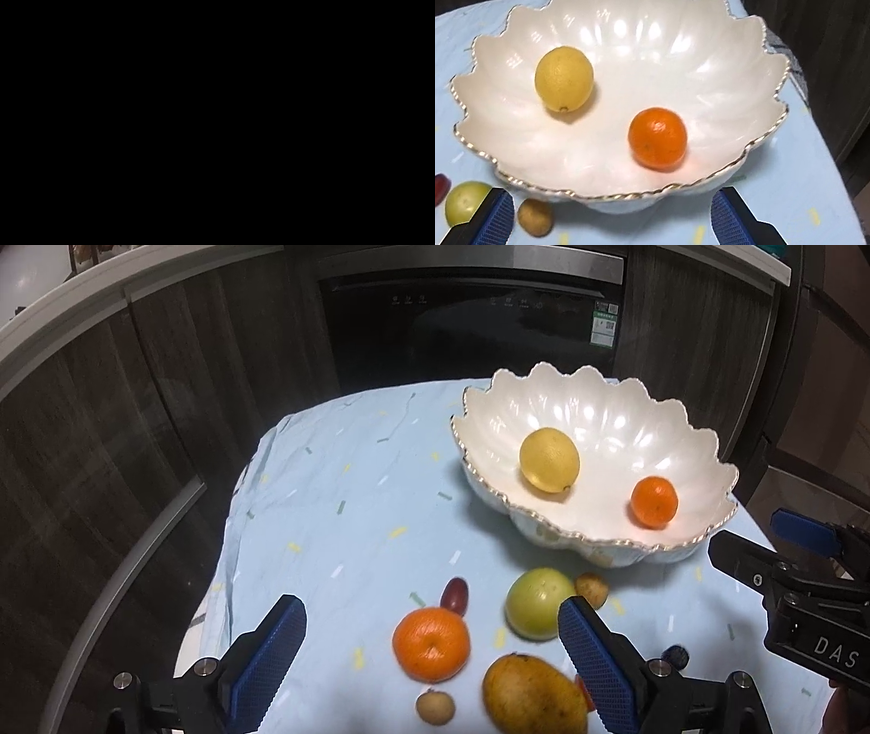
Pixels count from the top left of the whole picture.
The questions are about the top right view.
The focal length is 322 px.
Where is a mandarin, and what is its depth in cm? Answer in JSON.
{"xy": [657, 138], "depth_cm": 22.2}
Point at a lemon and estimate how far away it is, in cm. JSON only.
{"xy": [564, 80], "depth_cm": 26.5}
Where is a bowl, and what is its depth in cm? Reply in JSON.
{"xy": [482, 80], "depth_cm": 27.9}
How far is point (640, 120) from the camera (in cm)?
23.2
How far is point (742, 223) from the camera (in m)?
0.087
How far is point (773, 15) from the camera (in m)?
0.494
